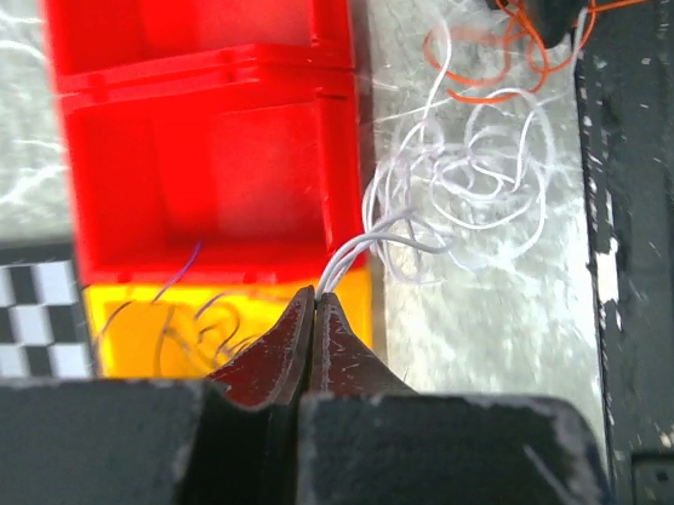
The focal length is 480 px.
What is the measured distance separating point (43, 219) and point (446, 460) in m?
0.47

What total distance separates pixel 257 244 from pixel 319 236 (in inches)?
1.84

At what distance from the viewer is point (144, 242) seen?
0.35 meters

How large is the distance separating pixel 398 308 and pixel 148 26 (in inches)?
10.81

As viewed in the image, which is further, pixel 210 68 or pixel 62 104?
pixel 62 104

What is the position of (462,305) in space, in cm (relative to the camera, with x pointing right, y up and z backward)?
(8.4, -3.6, -31.9)

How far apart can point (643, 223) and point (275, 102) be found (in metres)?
0.24

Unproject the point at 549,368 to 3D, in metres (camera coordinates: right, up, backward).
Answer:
(0.140, -0.076, -0.310)

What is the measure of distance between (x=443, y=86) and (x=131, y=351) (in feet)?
0.91

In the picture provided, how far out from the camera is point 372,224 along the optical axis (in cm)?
32.3

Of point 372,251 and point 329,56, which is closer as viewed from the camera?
point 329,56

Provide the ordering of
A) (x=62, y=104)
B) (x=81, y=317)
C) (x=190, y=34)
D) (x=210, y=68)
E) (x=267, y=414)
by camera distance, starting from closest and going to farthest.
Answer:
(x=267, y=414) → (x=210, y=68) → (x=62, y=104) → (x=190, y=34) → (x=81, y=317)

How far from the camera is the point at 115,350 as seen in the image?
0.32 meters

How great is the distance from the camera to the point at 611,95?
10.62 inches

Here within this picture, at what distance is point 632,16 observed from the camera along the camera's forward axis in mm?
260

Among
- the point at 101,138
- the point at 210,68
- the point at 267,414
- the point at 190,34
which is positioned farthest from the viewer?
the point at 190,34

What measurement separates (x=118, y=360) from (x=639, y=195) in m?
0.35

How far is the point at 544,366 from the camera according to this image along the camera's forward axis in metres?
0.31

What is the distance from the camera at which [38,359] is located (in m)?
0.42

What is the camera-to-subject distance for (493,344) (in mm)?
318

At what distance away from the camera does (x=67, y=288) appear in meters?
0.39

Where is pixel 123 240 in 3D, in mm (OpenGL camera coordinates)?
(-148, 8, -328)

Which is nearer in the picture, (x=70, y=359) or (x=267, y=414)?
(x=267, y=414)
